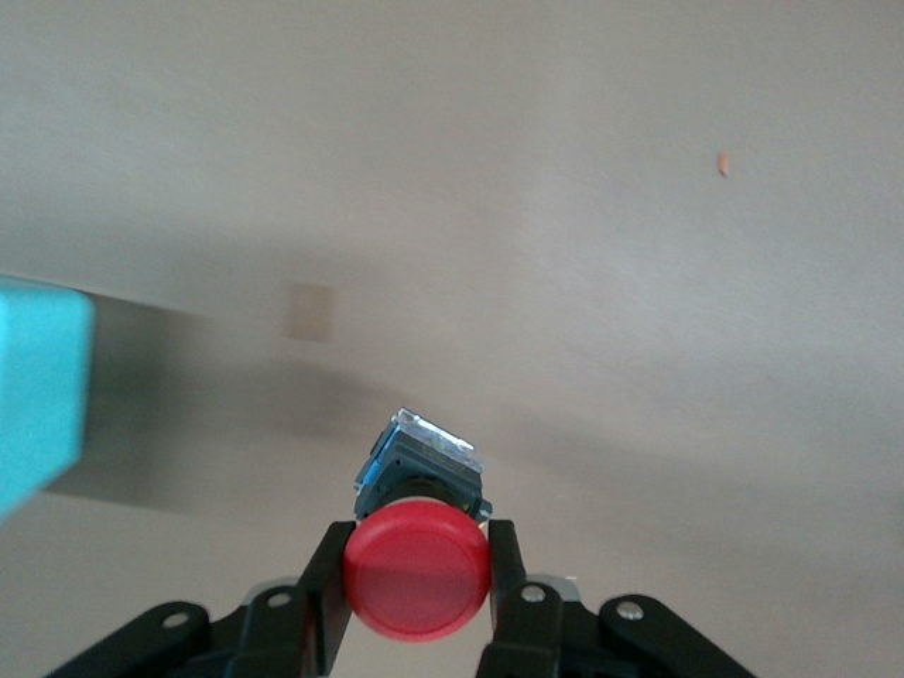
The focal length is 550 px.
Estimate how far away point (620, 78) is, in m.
0.28
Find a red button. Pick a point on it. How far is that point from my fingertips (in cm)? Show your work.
Where the fingertips would meet: at (422, 552), depth ≈ 16.4 cm
Red button: at (415, 575), depth ≈ 13.7 cm
Ahead = object depth - fingertip depth = 13.7 - 16.4 = -2.7 cm
Right of the fingertips ≈ 0.0 cm
Down from the fingertips ≈ -0.4 cm
Straight-line distance = sqrt(ahead^2 + right^2 + down^2) = sqrt((-2.7)^2 + 0.0^2 + (-0.4)^2) = 2.7 cm
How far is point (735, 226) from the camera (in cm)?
29.3
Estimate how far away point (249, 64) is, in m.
0.27
